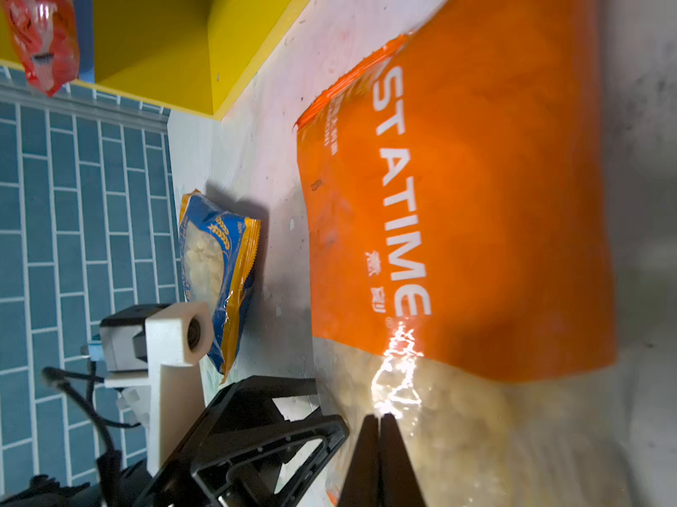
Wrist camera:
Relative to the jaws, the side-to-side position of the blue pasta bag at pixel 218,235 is 18.6cm left.
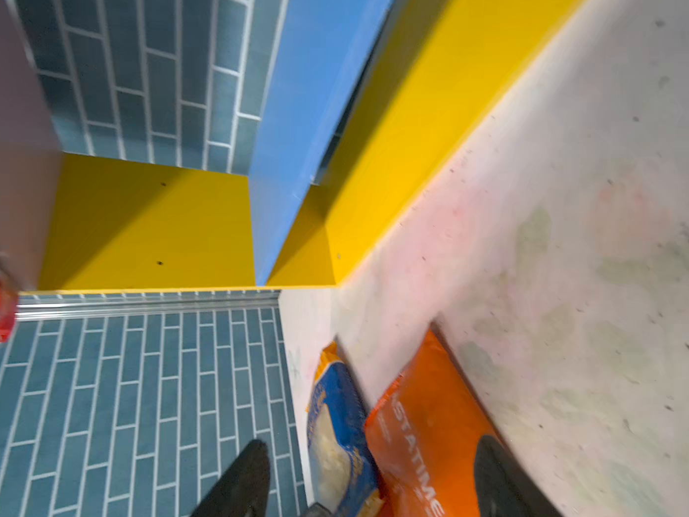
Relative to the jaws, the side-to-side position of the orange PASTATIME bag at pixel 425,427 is 5.7cm right.
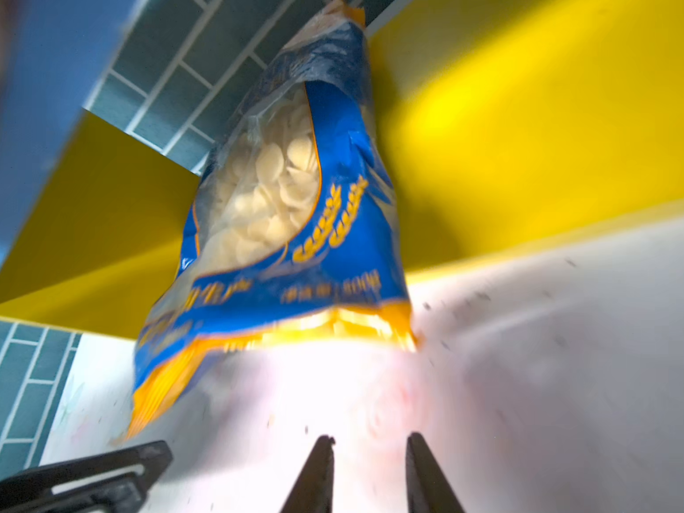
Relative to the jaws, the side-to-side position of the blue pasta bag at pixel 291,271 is 2.8cm left.
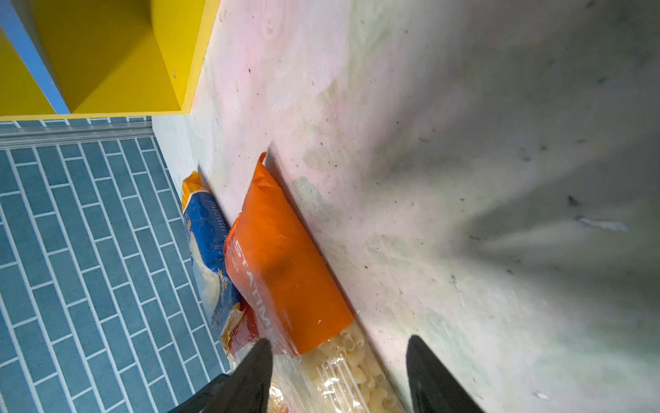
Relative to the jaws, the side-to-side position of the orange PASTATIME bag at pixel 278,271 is 4.5cm left.
